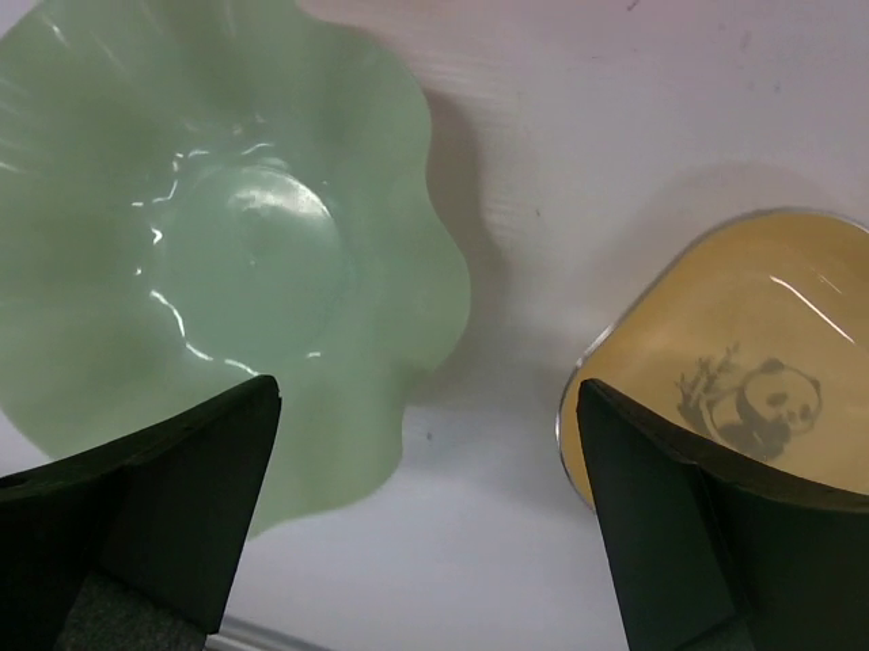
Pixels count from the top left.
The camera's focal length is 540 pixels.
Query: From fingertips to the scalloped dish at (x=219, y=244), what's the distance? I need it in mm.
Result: 171 millimeters
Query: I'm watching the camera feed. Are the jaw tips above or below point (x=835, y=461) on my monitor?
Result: above
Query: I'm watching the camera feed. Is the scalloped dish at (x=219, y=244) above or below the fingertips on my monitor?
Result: above
